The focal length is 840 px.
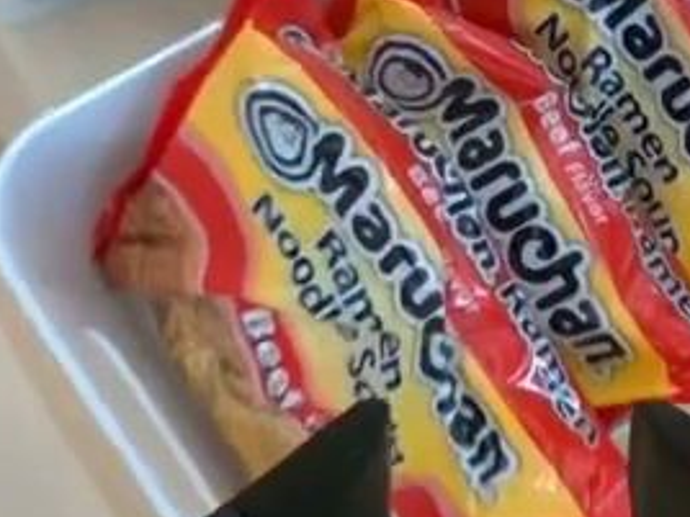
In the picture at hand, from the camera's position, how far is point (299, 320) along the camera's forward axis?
0.185m

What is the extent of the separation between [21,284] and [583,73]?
0.133 m

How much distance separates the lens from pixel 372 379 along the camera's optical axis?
175mm

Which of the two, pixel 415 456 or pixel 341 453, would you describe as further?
pixel 415 456

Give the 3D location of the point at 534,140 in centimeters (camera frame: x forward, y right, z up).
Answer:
(18.0, 4.2, 2.6)

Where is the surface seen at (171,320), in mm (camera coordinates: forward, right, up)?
(219, -44, -16)

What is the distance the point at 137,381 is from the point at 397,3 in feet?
0.356

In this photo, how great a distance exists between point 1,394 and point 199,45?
134 millimetres

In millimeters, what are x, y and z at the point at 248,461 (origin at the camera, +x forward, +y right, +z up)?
(216, -24, -52)

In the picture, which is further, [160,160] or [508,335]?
[160,160]

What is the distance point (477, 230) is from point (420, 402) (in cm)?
3.7

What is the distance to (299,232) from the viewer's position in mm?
177

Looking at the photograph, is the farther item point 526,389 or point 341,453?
point 526,389

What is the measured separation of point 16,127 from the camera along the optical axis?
271 mm

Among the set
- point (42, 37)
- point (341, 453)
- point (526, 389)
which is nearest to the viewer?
point (341, 453)

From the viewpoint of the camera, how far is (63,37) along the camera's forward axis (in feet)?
0.898

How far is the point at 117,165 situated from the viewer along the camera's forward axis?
20.8 cm

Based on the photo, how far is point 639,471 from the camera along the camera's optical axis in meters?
0.094

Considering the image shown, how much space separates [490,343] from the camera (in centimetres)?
16.1

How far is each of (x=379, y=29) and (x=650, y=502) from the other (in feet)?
0.411

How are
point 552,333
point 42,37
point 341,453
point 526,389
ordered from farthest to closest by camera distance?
point 42,37 > point 552,333 > point 526,389 > point 341,453

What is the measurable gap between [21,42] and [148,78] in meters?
0.103

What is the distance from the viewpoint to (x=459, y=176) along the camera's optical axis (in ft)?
0.612
